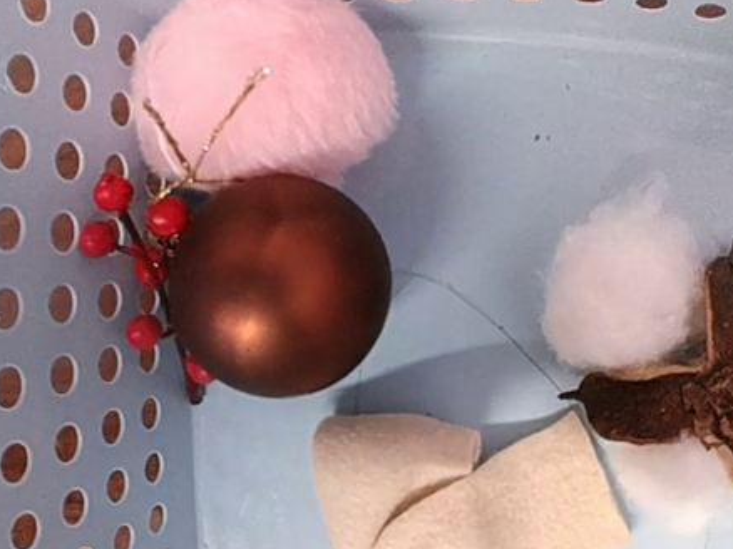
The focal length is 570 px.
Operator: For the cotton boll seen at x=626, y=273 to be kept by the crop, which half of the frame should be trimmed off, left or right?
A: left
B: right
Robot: A
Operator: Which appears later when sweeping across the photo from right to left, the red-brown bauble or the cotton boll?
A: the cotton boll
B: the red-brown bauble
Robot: B
